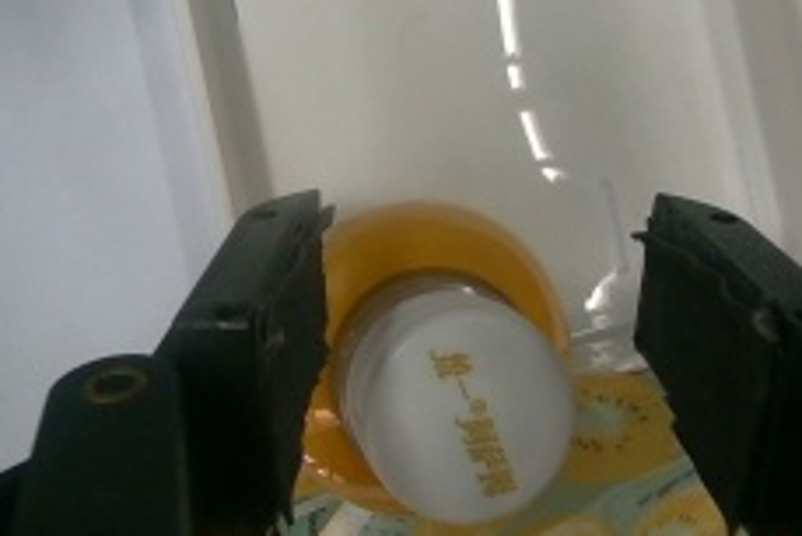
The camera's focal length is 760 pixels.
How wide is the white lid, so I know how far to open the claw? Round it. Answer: 4 cm
